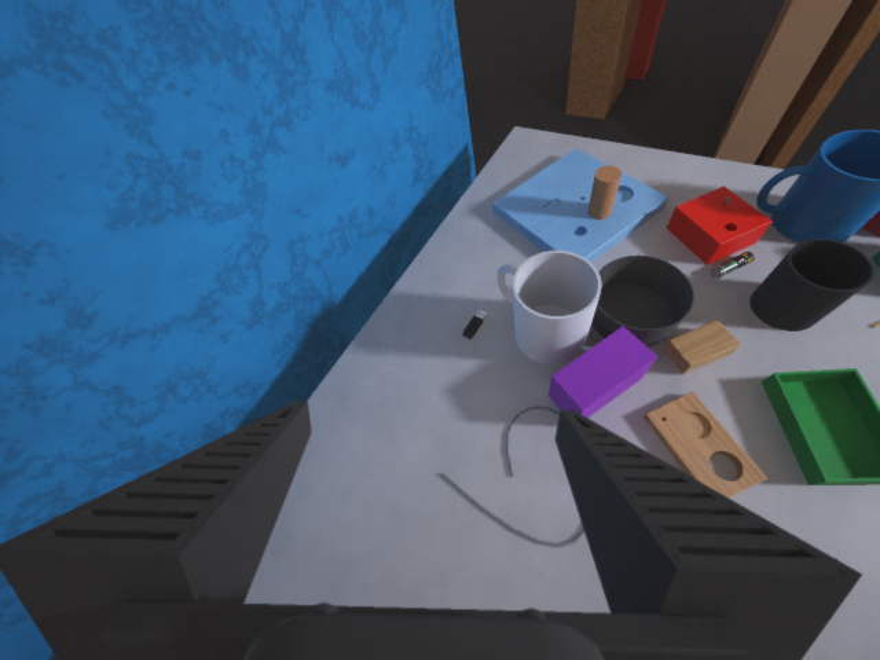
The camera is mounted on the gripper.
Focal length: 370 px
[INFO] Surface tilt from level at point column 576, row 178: 0°
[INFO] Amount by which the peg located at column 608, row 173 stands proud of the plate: 6 cm
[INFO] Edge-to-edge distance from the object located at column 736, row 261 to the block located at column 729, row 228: 1 cm
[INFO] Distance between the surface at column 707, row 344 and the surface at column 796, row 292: 9 cm
